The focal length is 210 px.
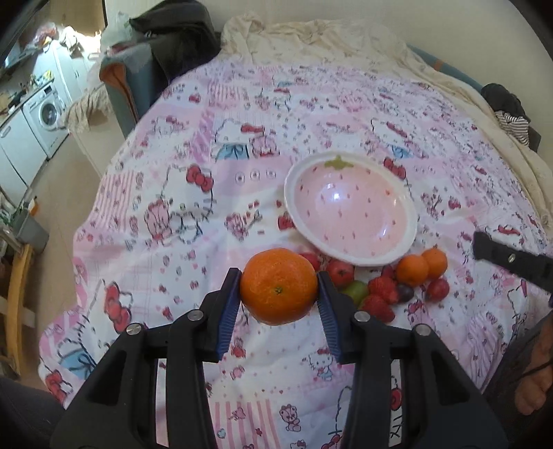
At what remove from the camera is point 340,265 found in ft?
0.693

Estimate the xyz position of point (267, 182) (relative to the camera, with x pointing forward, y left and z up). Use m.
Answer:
(0.293, 0.015, 0.055)

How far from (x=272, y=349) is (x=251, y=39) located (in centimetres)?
139.4

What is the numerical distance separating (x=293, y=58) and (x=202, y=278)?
978mm

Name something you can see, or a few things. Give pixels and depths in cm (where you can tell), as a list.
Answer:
- white washing machine (47, 112)
- cream blanket (311, 37)
- pink cartoon-cat patterned sheet (194, 193): 26.5 cm

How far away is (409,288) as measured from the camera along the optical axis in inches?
8.13

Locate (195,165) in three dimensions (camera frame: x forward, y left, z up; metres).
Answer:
(0.280, 0.117, 0.079)

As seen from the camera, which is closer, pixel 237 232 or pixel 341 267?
pixel 341 267

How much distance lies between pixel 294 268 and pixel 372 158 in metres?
0.309

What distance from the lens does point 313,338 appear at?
0.187m

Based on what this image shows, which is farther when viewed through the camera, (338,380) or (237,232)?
(237,232)

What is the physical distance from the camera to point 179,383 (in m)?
0.043

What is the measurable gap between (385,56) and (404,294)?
139.2 centimetres

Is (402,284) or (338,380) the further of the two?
(402,284)

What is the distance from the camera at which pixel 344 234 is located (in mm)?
270

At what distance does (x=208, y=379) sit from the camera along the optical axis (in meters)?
0.155

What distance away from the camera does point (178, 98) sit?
0.351m

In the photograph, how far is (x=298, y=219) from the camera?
0.252 metres
